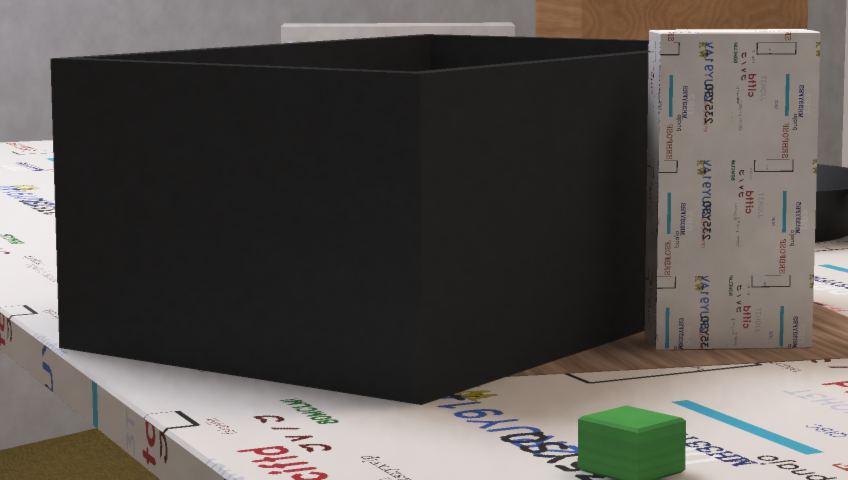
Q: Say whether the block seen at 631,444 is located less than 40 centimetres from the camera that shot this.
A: No
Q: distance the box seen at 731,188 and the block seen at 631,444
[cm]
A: 31.1 centimetres
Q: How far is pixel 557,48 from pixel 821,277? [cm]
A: 25.1 centimetres
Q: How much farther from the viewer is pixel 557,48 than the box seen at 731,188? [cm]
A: 23.3 centimetres
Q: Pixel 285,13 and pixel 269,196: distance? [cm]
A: 335.4 centimetres
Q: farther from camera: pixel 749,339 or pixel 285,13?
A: Pixel 285,13
